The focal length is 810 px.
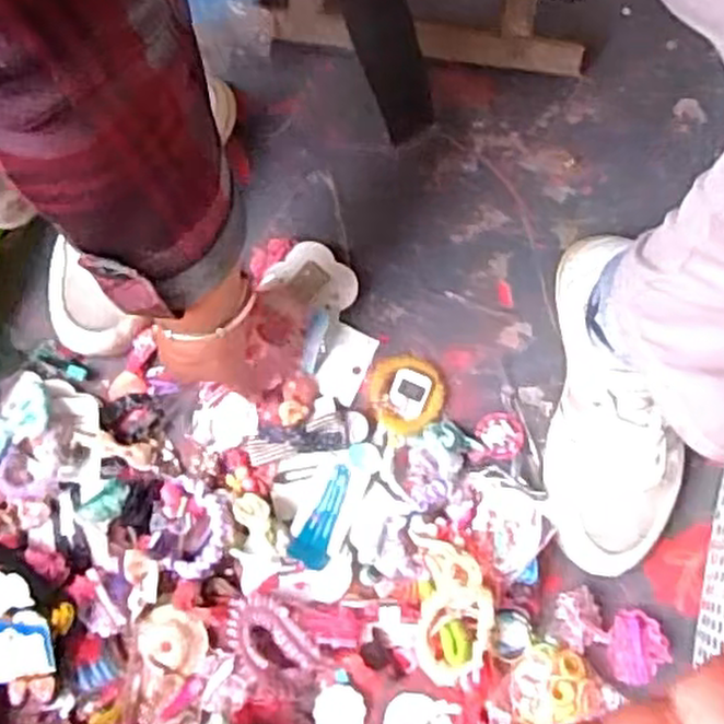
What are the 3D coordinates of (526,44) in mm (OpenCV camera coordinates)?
(129, -252, 614)

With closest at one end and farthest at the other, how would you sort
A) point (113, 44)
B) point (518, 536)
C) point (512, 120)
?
point (113, 44), point (518, 536), point (512, 120)

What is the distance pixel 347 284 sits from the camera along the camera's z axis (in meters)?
0.622

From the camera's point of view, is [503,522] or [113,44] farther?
[503,522]

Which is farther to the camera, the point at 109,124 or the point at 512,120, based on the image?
the point at 512,120

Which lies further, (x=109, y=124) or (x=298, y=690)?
(x=298, y=690)

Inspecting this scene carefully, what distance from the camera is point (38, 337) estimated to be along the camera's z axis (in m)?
0.620

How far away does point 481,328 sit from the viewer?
2.072ft

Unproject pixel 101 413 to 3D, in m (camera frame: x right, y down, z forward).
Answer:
(-0.194, 0.035, 0.607)

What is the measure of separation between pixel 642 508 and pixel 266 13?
47.8 cm

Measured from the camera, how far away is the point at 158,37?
314mm

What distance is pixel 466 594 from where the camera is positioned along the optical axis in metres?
0.553

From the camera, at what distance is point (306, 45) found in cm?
66.0

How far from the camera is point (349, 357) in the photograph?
0.625m

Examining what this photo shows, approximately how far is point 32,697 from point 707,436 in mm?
470

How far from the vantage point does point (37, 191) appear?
0.347 meters

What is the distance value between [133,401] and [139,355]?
0.035 m

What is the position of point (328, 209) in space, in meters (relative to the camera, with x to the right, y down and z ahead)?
(-0.027, -0.127, 0.648)

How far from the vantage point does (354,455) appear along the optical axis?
605 millimetres

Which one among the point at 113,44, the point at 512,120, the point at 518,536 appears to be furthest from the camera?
the point at 512,120

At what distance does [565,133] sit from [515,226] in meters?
0.094

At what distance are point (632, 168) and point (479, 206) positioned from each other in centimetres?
12.8

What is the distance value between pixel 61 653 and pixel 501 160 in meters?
0.486
